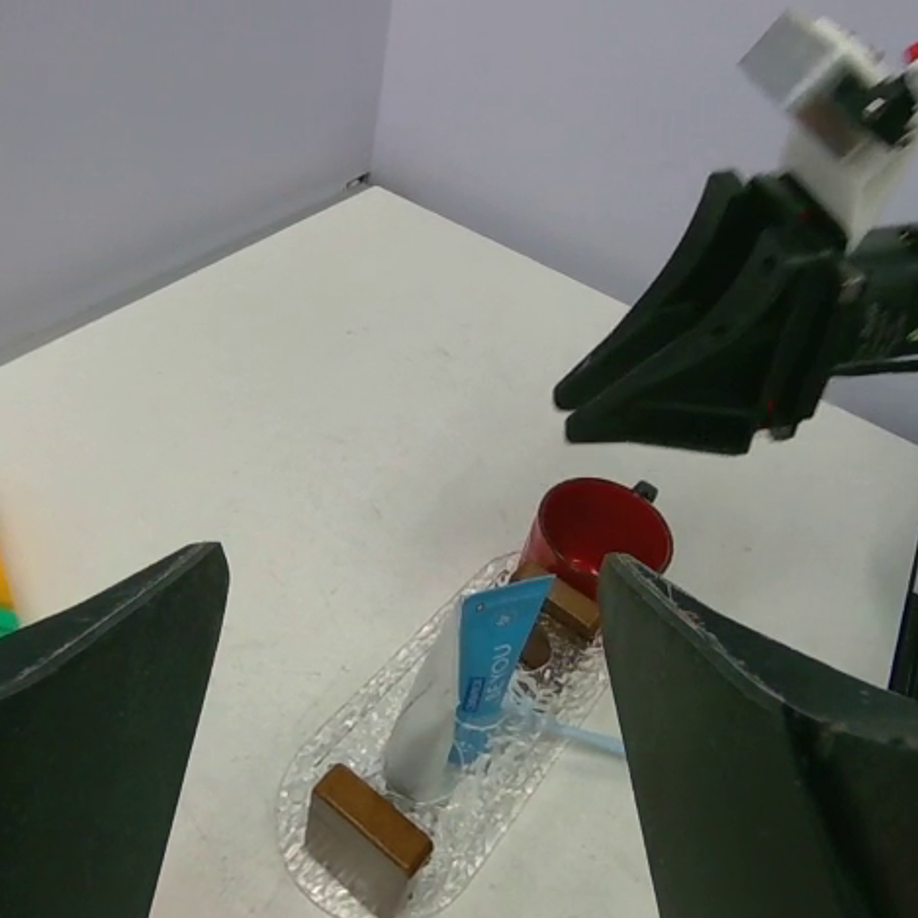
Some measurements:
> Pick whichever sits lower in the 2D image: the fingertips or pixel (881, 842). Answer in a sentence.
Pixel (881, 842) is lower in the 2D image.
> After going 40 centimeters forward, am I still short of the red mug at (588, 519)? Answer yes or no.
No
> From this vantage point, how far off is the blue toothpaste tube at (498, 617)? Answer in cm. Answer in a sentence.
The estimated depth of the blue toothpaste tube at (498, 617) from the camera is 35.1 centimeters.
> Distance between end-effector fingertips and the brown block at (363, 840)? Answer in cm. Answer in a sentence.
The brown block at (363, 840) lies roughly 24.1 centimeters from the fingertips.
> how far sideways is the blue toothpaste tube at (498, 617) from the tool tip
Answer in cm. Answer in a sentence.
Measured sideways from the fingers, the position of the blue toothpaste tube at (498, 617) is 3.3 centimeters to the right.
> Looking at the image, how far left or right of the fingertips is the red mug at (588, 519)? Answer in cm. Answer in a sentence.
The off-center distance of the red mug at (588, 519) from the gripper centerline is 10.9 centimeters to the right.
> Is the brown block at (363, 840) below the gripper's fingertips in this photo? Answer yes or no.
Yes.
